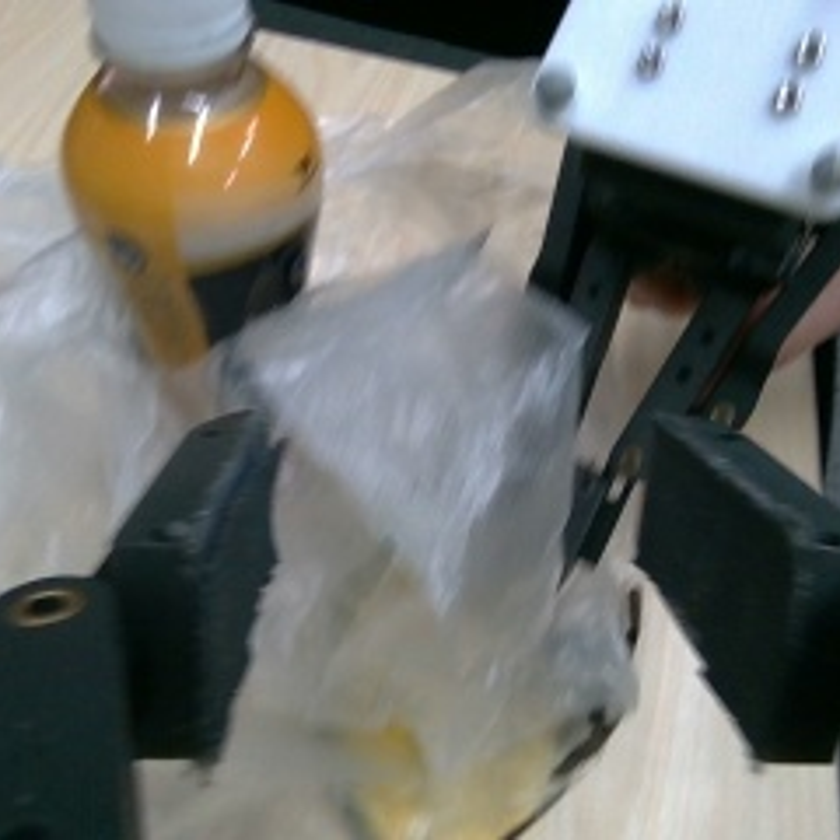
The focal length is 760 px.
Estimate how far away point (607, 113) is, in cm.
14.0
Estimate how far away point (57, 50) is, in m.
0.398
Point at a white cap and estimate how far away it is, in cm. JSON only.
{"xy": [204, 36], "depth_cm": 14.8}
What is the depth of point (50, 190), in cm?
29.6
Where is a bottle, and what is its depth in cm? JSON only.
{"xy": [187, 138], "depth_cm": 15.9}
